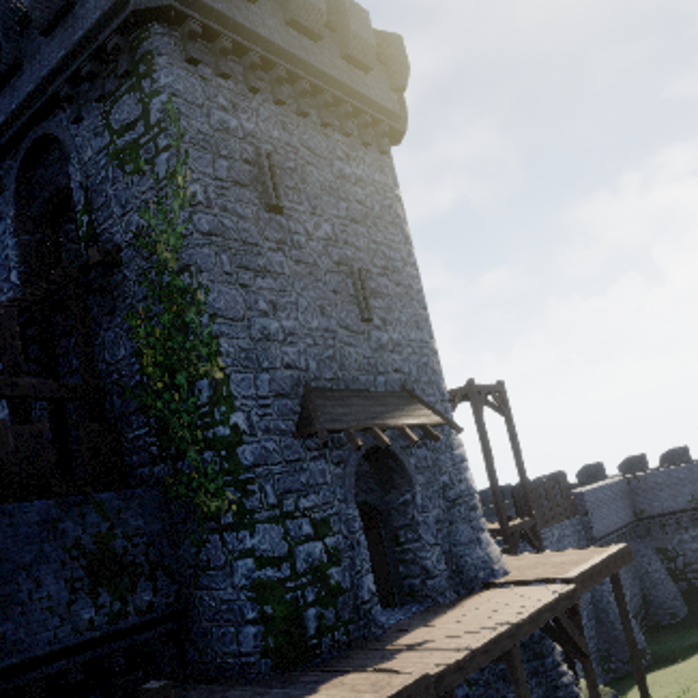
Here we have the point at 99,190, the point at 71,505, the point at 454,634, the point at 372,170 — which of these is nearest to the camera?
the point at 71,505

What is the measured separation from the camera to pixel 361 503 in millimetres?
17400

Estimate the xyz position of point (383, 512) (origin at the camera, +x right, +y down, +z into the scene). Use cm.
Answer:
(82, 432, 1808)

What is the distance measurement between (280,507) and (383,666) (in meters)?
3.58

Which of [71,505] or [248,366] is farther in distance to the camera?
[248,366]

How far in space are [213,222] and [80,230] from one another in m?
3.75

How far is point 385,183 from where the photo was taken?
2196cm

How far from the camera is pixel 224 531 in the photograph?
13170mm

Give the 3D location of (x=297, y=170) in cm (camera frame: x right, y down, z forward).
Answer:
(-144, -448, 1804)

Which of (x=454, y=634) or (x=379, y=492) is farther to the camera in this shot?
(x=379, y=492)

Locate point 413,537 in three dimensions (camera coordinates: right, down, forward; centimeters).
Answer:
(159, 497, 1804)

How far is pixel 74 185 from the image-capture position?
53.1ft

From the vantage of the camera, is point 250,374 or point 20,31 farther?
point 20,31

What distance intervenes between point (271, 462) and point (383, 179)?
441 inches

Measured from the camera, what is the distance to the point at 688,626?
4035 cm

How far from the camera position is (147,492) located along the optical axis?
1360cm

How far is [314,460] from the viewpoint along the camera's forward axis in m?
15.1

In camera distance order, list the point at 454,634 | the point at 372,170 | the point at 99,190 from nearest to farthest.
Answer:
1. the point at 454,634
2. the point at 99,190
3. the point at 372,170

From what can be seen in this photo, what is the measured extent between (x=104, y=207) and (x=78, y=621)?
370 inches

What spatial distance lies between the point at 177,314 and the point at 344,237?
6.35 meters

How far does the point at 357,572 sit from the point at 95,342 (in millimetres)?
8118

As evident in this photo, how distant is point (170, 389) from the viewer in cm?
1423

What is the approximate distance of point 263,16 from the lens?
17.9 m
